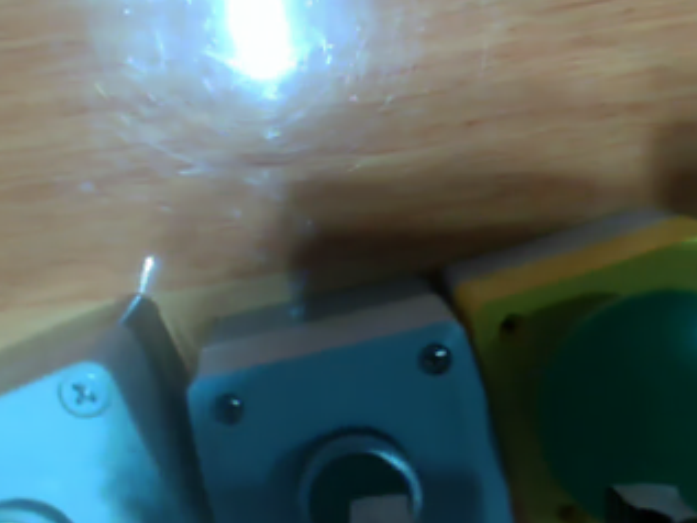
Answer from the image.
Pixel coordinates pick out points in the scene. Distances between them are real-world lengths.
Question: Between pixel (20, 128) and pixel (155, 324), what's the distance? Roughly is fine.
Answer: 71 millimetres

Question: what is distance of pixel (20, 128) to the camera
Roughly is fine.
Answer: 300 millimetres

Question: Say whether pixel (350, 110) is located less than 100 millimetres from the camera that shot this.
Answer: No

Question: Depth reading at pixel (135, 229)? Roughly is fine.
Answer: 306 millimetres

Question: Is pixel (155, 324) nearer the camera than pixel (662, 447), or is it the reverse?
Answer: Pixel (662, 447)

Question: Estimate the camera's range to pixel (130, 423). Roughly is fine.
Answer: 230 millimetres

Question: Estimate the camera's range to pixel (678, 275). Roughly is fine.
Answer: 251 millimetres

